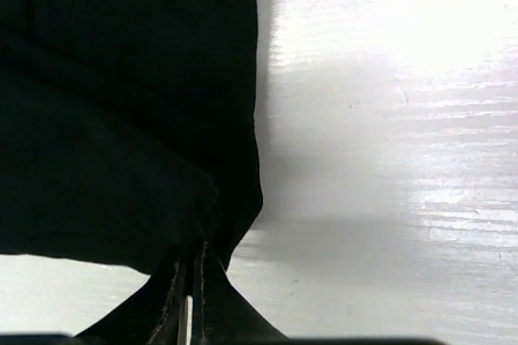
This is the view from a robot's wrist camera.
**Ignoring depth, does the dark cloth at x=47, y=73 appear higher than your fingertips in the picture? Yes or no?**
yes

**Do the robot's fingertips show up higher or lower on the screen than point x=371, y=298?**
higher

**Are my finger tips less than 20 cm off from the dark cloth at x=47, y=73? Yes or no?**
yes

